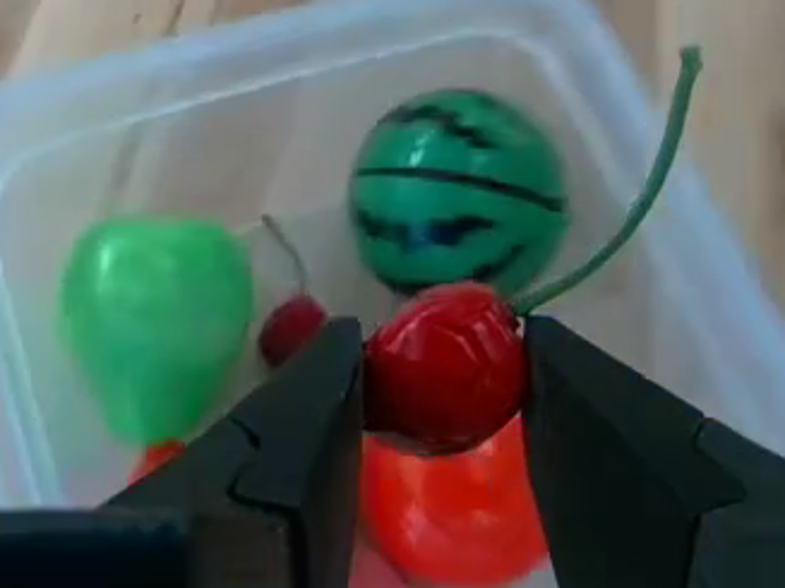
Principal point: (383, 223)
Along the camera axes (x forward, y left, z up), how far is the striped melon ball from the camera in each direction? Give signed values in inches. (7.5, -0.7, 0.3)
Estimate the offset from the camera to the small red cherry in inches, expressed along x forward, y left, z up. (3.8, -0.3, -0.7)
